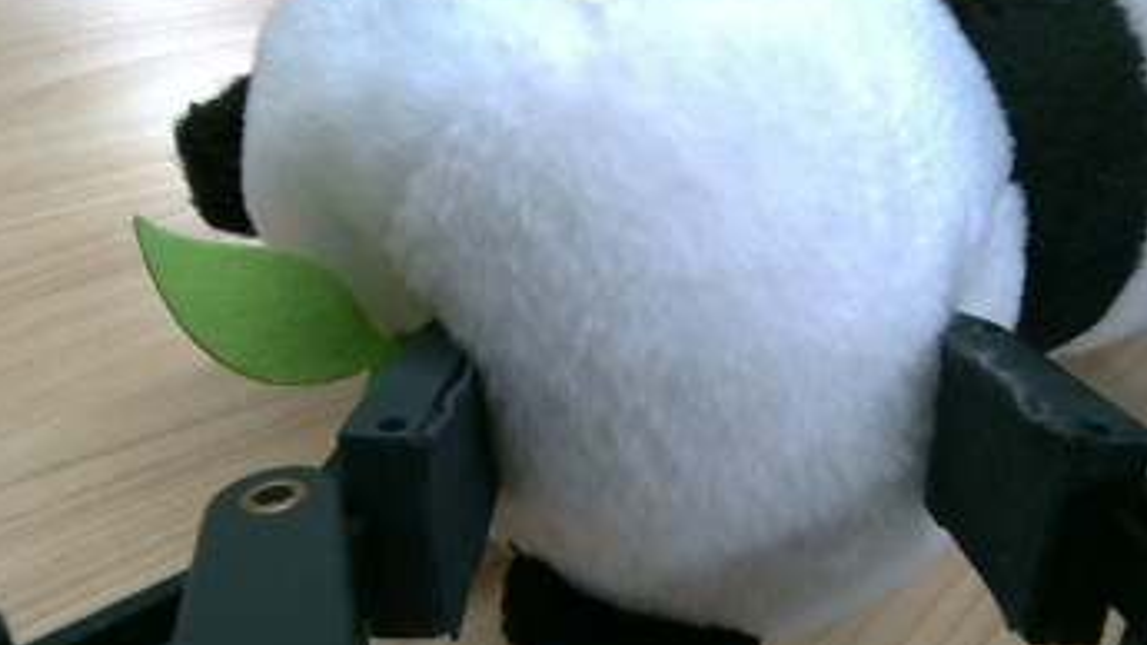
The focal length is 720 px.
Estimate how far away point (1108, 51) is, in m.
0.12
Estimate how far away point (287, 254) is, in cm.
11.2
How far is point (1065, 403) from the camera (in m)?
0.07
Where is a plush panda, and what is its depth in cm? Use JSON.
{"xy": [683, 164], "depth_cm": 9.2}
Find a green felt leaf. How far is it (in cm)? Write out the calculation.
Location: (267, 310)
Opposite edges: (247, 374), (274, 250)
Span in the image = √((274 − 247)² + (374 − 250)²) = 127 px
Real span ≈ 2.0 cm
Depth = focal length × real span ÷ span in the image = 720 × 2.0 ÷ 127 = 11.3 cm
